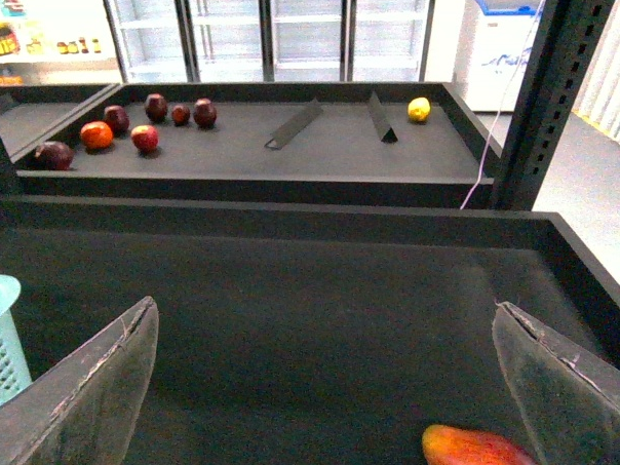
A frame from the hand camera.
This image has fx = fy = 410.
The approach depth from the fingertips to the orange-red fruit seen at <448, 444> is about 19 cm.
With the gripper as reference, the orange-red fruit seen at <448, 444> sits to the right.
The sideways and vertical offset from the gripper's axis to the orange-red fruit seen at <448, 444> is 16 cm to the right and 36 cm down.
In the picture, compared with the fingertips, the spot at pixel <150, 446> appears lower.
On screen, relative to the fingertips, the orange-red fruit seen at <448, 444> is lower.
